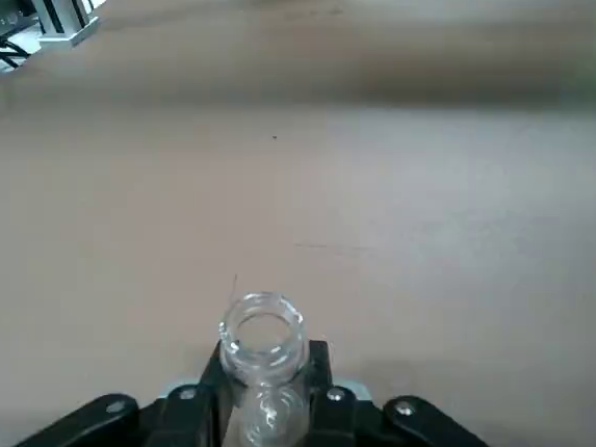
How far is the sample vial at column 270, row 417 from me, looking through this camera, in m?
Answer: 0.148 meters
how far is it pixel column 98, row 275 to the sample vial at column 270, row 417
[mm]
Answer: 133 millimeters
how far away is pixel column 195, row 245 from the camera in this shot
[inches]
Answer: 9.3 inches
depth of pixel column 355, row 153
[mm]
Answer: 296 millimeters
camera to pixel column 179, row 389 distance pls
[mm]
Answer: 108 millimeters
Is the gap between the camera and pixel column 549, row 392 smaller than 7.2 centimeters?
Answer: no
